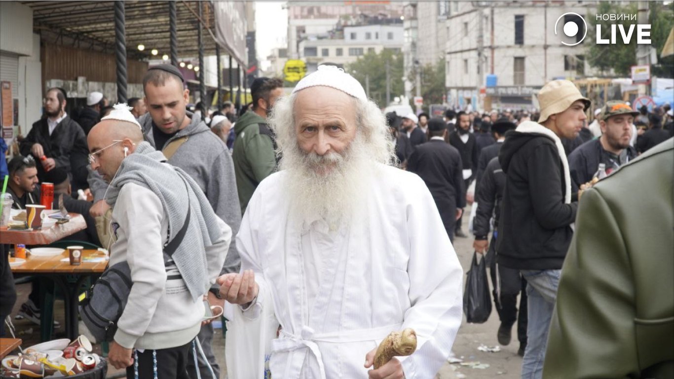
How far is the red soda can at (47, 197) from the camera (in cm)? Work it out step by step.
Endpoints: (47, 182), (47, 209)
Real span ≈ 21.7 cm
Span in the image = 209 - 182 = 27 px
Focal length ≈ 850 px
Distance = focal length × real span / span in the image = 850 × 21.7 / 27 = 683.1 cm
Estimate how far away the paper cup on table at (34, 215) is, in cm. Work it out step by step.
Endpoints: (35, 204), (35, 230)
Real span ≈ 16.7 cm
Span in the image = 230 - 204 = 26 px
Distance = focal length × real span / span in the image = 850 × 16.7 / 26 = 546.0 cm
